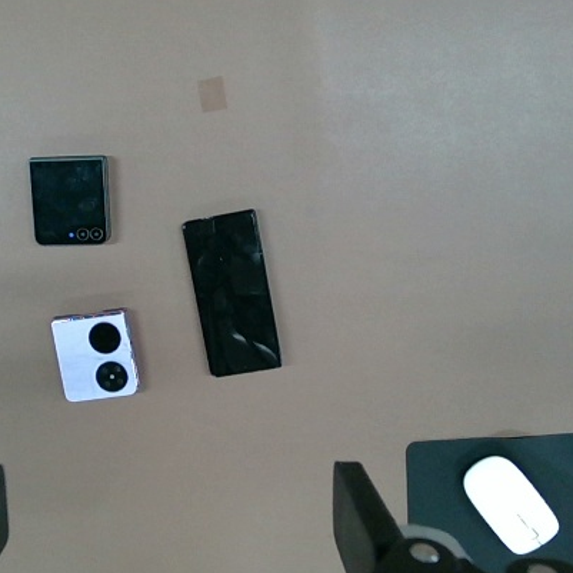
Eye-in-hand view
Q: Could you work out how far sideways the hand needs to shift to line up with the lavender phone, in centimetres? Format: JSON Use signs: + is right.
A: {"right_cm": -9.8}
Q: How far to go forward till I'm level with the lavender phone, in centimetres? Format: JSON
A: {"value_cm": 37.8}
